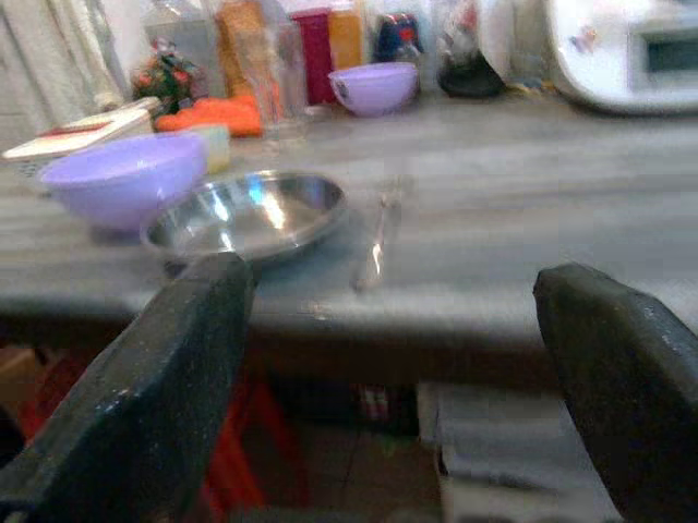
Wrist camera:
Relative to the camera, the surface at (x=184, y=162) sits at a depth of 36.5 centimetres.
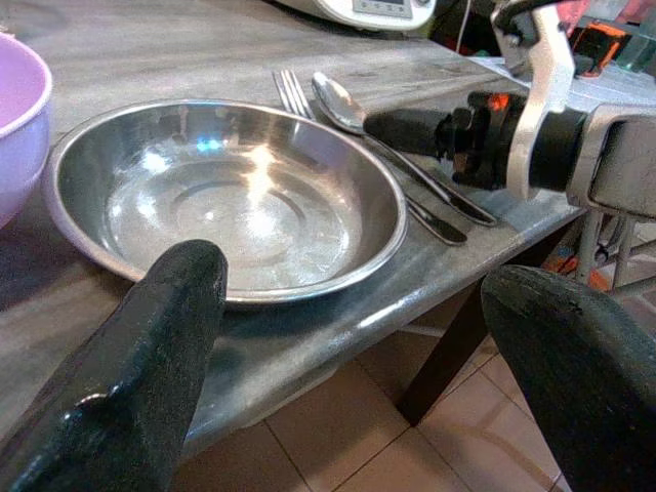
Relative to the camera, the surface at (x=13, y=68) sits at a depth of 16.8 centimetres.
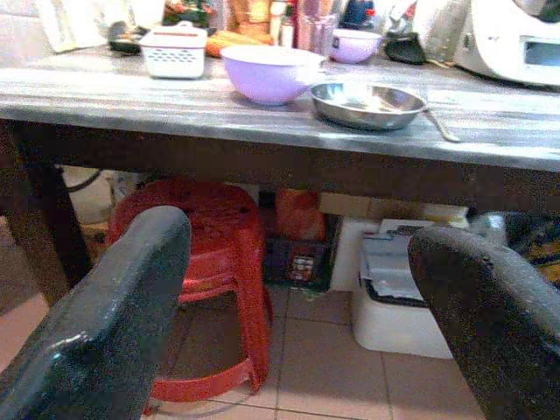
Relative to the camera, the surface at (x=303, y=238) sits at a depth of 109.8 centimetres.
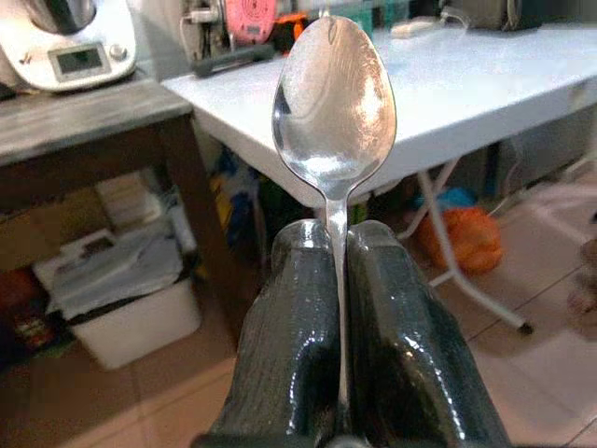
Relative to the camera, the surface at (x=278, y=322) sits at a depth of 6.1 centimetres.
